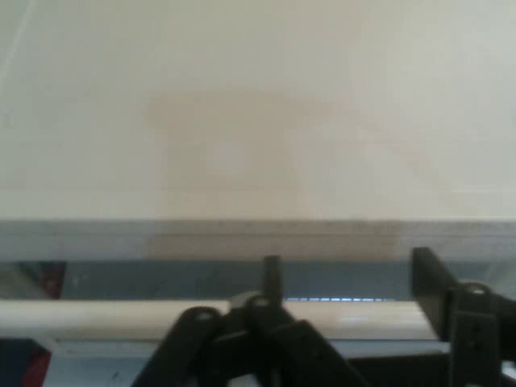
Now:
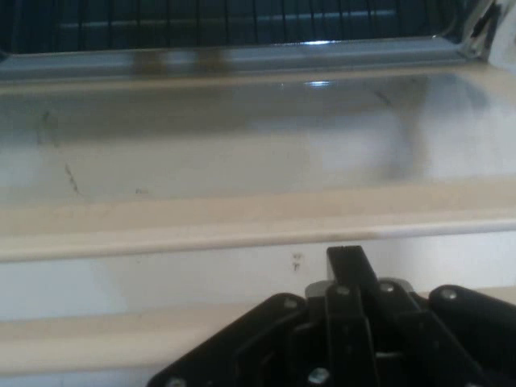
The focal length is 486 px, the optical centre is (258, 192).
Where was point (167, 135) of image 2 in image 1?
out of view
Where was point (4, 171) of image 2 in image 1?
out of view
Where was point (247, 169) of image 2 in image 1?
out of view
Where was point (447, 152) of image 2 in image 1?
out of view
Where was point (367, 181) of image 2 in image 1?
out of view
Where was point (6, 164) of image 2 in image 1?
out of view
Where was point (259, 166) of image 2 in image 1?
out of view
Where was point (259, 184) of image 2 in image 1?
out of view
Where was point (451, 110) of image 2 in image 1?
out of view
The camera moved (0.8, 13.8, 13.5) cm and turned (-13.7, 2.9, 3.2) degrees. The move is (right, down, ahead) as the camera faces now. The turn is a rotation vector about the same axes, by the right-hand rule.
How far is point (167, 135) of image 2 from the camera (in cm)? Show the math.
Match in image 1: out of view, so can't triangulate
Depth ≈ 40.9 cm
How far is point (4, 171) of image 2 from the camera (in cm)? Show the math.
Match in image 1: out of view, so can't triangulate
Depth ≈ 39.4 cm
